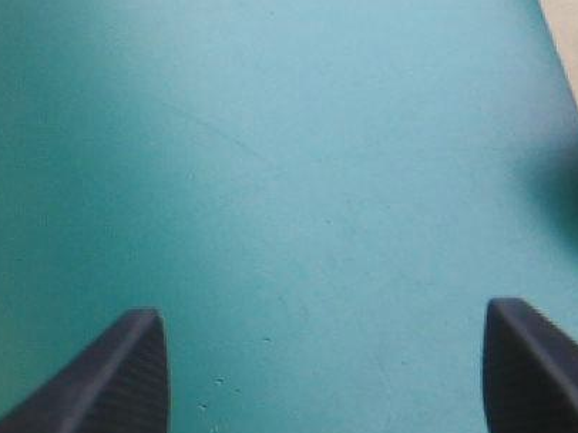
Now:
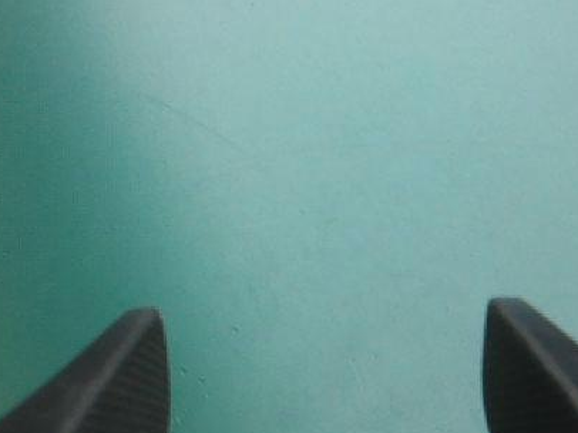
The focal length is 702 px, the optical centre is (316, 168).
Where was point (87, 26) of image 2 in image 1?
[112, 40]
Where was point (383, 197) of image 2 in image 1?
[407, 205]
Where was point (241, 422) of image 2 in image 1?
[275, 430]
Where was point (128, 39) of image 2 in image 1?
[152, 52]
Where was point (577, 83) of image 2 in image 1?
out of view
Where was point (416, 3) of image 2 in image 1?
[434, 7]
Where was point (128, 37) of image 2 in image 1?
[152, 51]
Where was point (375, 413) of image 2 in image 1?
[404, 420]
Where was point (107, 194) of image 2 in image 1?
[137, 208]
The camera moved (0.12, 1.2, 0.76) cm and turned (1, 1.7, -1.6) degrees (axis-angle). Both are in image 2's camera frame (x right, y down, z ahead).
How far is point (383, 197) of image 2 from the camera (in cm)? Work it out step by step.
Match in image 1: (407, 205)
Lens distortion: small
Without the rotation = (407, 205) rotated by (-1, -1.7, 1.6) degrees = (385, 219)
Parallax in y = 219 - 197 = 22 px
Pixels from centre = 219 - 168 = 51 px
Depth = (focal length * move down - pixels from centre * move ahead) / parallax = (702 * 1.2 - 51 * 0.76) / 22 = (842.4 - 38.76) / 22 = 803.64 / 22 = 36.5 cm
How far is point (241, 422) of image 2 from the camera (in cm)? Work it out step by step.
Match in image 1: (275, 430)
Lens distortion: small
Without the rotation = (275, 430) rotated by (-1, -1.7, 1.6) degrees = (246, 443)
Parallax in y = 443 - 422 = 21 px
Pixels from centre = 443 - 168 = 275 px
Depth = (focal length * move down - pixels from centre * move ahead) / parallax = (702 * 1.2 - 275 * 0.76) / 21 = (842.4 - 209) / 21 = 633.4 / 21 = 30.2 cm
